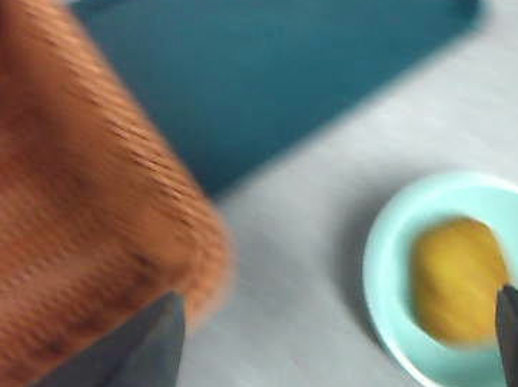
Q1. What is the depth gap between the gripper fingertips and the basket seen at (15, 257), along the approach direction only? Tell me briefly.
A1. 192 mm along the approach axis.

Q2. Need the left-right offset of the basket wrt the fingertips. Answer in a sentence.
A2. That's 170 mm to the left.

